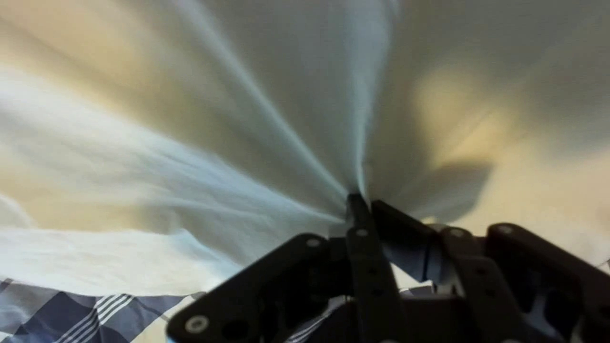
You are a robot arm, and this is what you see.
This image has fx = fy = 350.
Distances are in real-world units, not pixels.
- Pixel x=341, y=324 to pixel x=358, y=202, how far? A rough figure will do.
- 8 cm
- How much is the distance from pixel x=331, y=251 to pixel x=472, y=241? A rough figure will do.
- 5 cm
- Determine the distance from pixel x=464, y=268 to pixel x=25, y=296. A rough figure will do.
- 67 cm
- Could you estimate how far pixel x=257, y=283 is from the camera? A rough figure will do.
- 10 cm
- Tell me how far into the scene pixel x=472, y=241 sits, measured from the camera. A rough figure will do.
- 12 cm
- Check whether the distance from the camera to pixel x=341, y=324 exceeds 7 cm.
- yes
